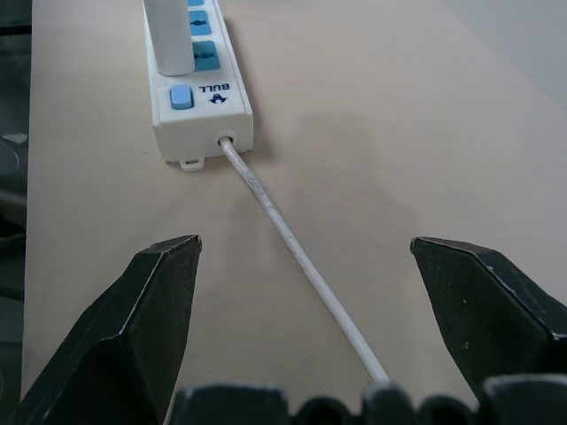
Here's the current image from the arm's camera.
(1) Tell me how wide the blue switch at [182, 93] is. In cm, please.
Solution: About 1.3 centimeters.
